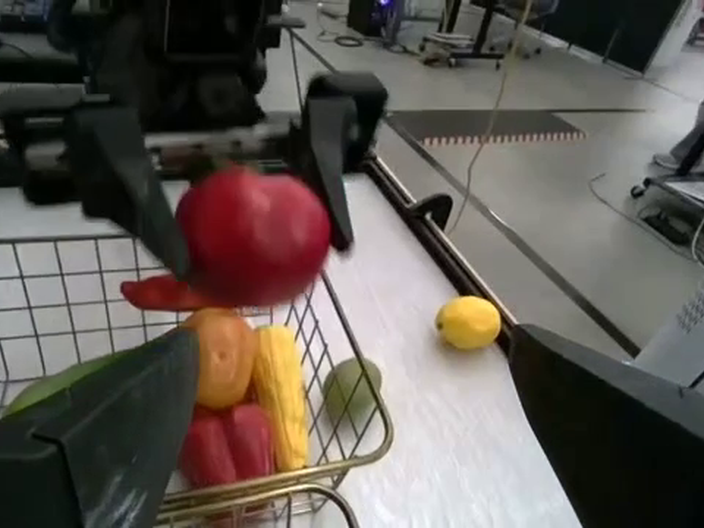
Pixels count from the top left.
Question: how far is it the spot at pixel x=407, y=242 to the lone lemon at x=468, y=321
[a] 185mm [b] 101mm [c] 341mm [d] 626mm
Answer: [a] 185mm

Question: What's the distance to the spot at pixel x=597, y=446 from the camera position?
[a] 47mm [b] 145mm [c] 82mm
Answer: [c] 82mm

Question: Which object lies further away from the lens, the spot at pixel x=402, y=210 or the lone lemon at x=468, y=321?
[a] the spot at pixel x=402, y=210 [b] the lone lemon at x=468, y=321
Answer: [a] the spot at pixel x=402, y=210

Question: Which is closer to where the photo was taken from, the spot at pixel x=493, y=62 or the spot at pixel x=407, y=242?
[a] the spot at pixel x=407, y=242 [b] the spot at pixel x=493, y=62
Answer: [a] the spot at pixel x=407, y=242

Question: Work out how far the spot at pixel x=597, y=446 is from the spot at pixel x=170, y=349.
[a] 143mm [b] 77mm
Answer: [b] 77mm

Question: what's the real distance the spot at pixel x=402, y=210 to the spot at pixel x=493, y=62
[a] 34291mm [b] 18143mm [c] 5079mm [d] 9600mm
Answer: [c] 5079mm

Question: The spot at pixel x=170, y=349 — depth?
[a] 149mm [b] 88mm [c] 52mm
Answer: [b] 88mm

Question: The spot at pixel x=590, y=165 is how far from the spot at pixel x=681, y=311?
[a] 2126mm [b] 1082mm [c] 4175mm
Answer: [a] 2126mm

